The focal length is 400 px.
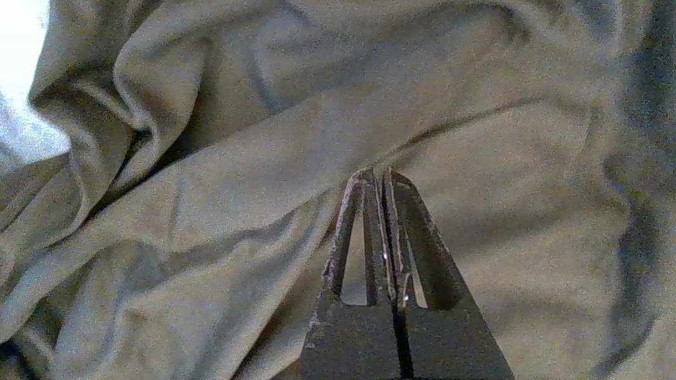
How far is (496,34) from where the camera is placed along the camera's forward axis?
0.152 meters

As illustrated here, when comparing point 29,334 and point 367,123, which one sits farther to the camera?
point 29,334

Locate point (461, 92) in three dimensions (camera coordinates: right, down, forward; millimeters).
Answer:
(49, -39, 161)

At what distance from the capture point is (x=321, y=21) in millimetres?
155

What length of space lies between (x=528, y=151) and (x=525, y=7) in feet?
0.184

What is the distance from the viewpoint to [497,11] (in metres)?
0.149

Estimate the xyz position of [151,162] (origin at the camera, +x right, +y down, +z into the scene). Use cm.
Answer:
(-8.1, -1.2, 17.4)

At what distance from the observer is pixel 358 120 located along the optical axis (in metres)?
0.156

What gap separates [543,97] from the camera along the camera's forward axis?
0.522 ft

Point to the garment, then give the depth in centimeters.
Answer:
(257, 207), 17.0 centimeters

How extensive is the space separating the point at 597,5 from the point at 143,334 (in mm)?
242

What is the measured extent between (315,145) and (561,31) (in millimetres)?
104

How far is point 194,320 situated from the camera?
7.55 inches

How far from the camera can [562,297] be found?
17.7cm

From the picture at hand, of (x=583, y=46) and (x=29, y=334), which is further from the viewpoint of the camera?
(x=29, y=334)

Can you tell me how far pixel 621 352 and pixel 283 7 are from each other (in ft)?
0.675

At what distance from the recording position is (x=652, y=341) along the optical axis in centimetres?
16.8
